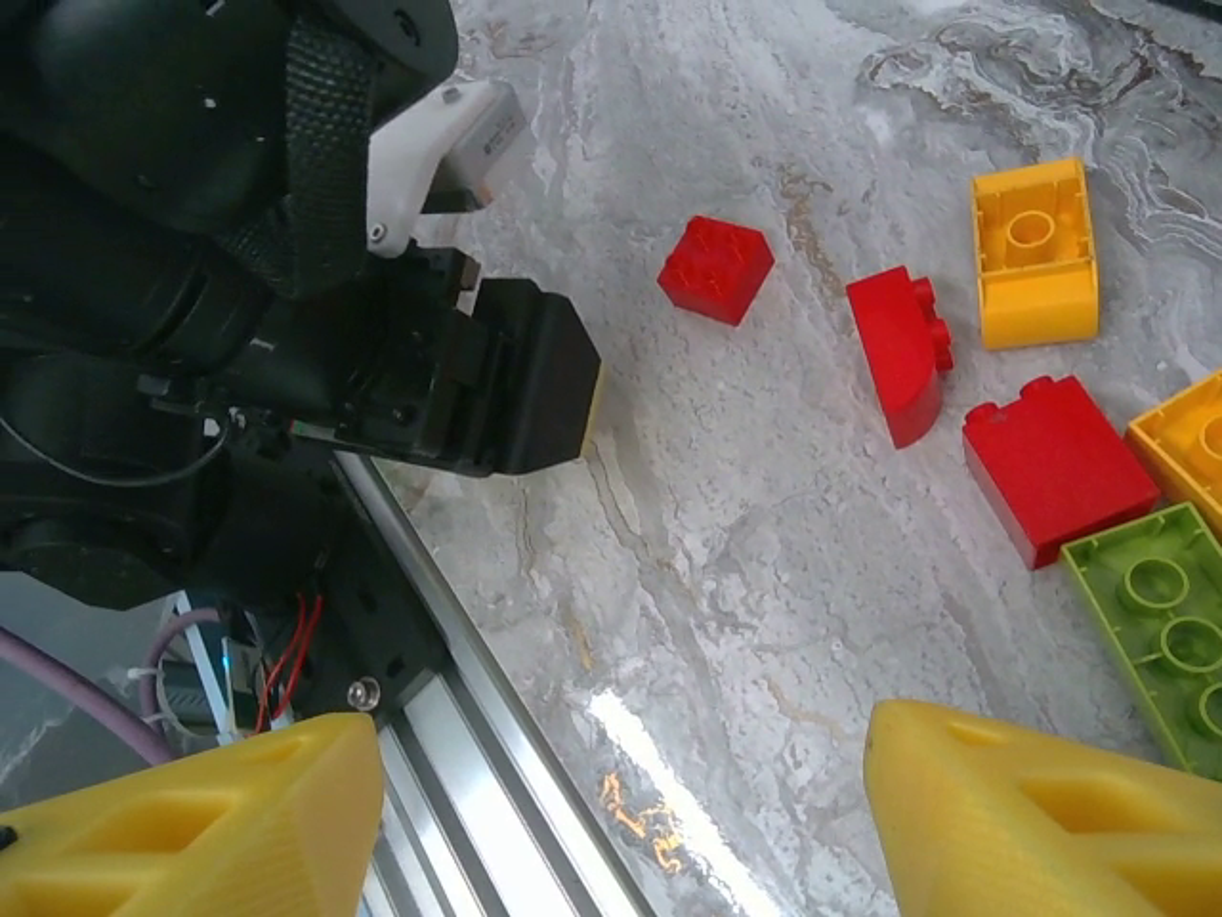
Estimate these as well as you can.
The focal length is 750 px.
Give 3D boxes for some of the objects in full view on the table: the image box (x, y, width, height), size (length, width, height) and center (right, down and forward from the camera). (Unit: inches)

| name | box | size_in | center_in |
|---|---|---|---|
| yellow toy brick | [972, 159, 128, 191] | [2.2, 1.2, 0.9] | [5.3, -2.5, 9.2] |
| red toy brick | [846, 267, 107, 182] | [1.9, 1.0, 1.2] | [3.8, -1.2, 9.3] |
| red toy brick | [659, 216, 116, 111] | [1.4, 1.3, 0.9] | [1.7, -2.7, 11.3] |

